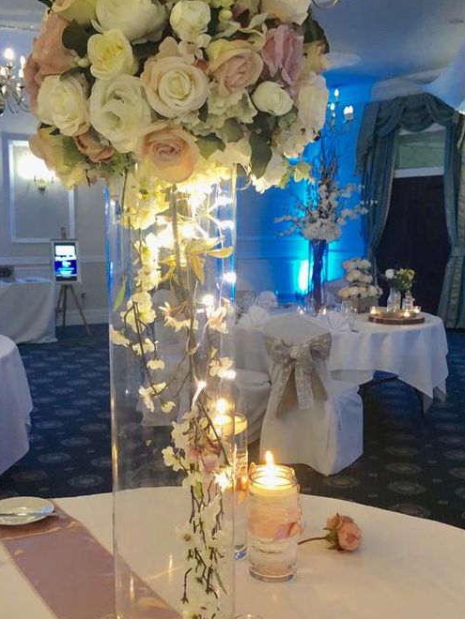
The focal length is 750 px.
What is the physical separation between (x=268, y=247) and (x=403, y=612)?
11.1 m

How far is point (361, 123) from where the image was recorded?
11.2 m

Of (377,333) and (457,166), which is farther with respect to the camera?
(457,166)

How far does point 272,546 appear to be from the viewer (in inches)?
51.8

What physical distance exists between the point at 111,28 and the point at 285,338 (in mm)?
3372

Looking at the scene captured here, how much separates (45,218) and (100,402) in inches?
186

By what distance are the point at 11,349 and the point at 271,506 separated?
2858 millimetres

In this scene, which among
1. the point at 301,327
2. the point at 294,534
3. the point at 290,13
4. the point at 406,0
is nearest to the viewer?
the point at 290,13

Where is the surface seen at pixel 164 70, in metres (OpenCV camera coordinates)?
(-0.07, -0.25, 0.79)

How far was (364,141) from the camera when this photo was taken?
11.0m

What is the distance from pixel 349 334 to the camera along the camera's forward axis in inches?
197

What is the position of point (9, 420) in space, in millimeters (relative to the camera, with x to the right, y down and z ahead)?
(-1170, 585, 3876)

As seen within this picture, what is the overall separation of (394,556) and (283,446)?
9.70ft

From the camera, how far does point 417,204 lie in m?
10.7

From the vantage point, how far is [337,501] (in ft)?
5.68

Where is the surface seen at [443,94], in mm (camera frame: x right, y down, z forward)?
(1744, -1780, 6430)

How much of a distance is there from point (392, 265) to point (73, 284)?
15.0 feet

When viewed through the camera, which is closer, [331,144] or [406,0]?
[406,0]

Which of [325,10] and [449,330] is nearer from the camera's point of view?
[325,10]

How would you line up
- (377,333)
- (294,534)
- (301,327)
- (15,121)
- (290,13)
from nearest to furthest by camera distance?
(290,13), (294,534), (301,327), (377,333), (15,121)

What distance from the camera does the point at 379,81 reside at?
10.8 meters

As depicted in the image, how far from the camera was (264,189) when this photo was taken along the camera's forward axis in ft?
3.62

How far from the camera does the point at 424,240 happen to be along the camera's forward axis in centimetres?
1066
